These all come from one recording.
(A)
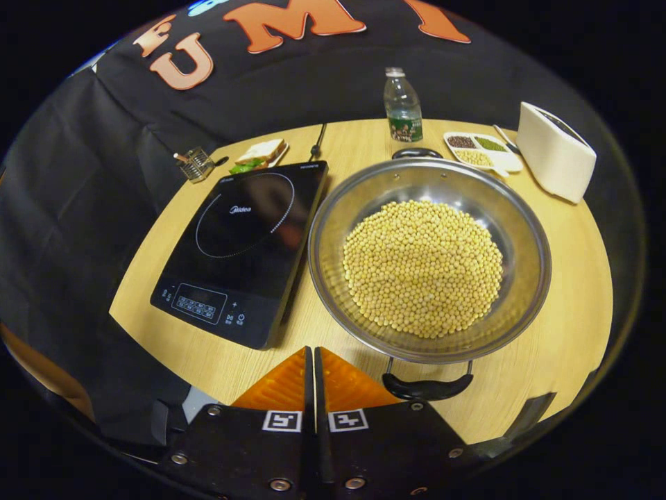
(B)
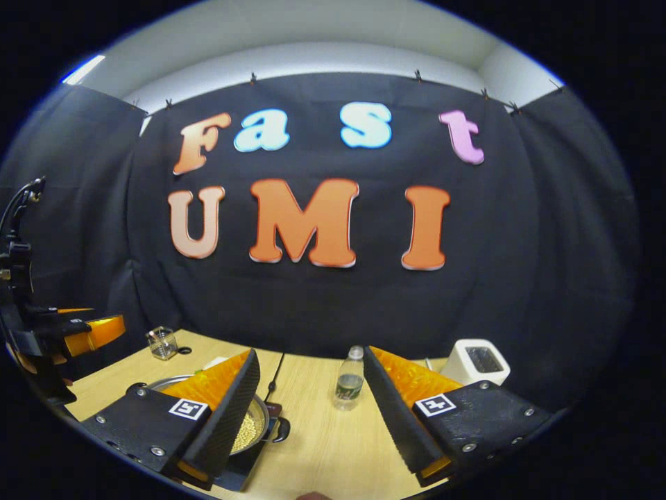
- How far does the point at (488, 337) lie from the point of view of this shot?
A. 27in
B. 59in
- A. 27in
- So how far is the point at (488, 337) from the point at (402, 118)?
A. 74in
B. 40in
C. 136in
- B. 40in
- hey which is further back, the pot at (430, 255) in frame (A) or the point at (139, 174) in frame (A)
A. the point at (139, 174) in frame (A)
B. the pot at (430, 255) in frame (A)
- A. the point at (139, 174) in frame (A)
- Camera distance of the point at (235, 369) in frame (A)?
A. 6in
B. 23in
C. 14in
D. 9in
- D. 9in
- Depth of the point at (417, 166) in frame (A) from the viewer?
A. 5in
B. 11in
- B. 11in
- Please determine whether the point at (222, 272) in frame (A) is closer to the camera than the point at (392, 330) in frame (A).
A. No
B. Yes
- A. No
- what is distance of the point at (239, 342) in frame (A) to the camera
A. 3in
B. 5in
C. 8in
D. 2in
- C. 8in
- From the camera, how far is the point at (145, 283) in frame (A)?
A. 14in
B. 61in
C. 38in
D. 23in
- A. 14in
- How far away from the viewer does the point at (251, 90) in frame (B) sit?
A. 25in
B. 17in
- A. 25in
